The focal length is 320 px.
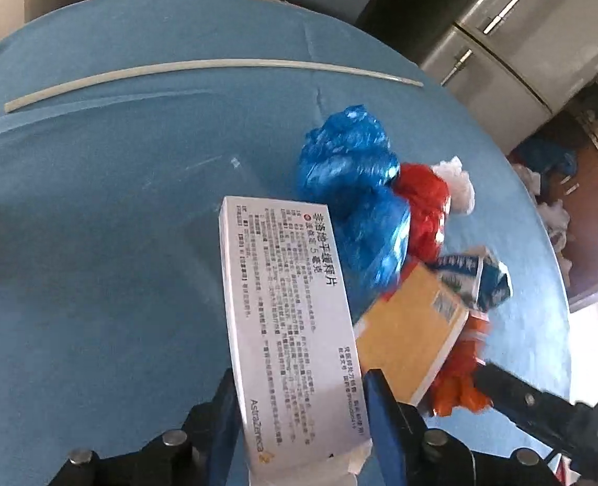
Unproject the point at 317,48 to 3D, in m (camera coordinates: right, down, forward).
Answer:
(0.024, -0.262, 0.371)

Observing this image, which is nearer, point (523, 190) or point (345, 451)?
point (345, 451)

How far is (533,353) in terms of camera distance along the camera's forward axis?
0.782 feet

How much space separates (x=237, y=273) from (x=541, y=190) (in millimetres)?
1647

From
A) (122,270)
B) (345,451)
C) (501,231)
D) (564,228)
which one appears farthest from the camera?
(564,228)

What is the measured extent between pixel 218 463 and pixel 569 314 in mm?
485

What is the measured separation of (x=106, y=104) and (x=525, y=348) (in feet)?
1.330

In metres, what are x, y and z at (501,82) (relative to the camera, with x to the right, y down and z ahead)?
(0.565, -0.485, 0.697)

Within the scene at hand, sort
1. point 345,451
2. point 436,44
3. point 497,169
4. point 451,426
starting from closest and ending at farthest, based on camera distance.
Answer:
point 345,451 → point 451,426 → point 497,169 → point 436,44

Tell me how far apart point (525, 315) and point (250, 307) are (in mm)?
296

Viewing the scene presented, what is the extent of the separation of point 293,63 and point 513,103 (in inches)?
32.69

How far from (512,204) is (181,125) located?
0.421 m

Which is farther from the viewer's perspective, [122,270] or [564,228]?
[564,228]

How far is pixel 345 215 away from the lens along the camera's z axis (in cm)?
17.9

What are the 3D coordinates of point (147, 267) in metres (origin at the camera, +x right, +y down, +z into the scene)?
(-0.073, 0.010, 0.143)

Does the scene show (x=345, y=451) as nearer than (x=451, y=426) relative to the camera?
Yes

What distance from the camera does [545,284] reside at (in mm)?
319

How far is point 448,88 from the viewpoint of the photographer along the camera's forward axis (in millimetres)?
733

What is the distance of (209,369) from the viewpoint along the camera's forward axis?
130mm

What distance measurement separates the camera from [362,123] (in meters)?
0.174

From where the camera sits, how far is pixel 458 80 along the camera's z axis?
27.83 inches

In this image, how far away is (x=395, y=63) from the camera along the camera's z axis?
0.476 metres

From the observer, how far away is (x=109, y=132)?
17.5cm
